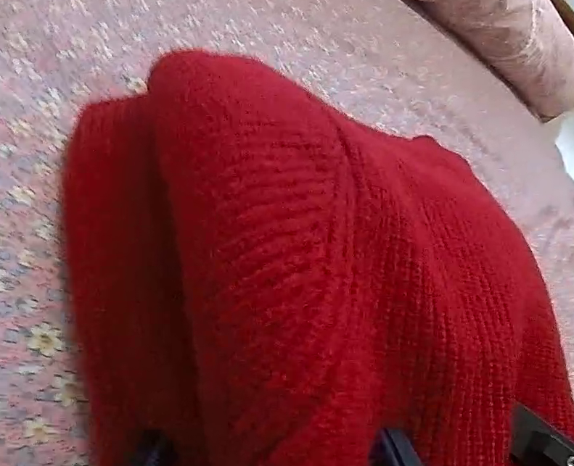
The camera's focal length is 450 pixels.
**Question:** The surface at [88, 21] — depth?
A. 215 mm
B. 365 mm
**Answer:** A

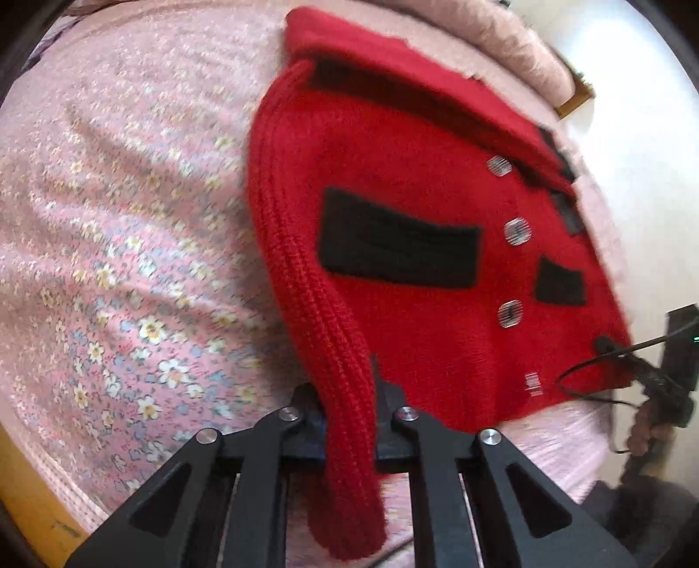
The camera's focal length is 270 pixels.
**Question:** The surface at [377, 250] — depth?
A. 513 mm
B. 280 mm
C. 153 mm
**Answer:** C

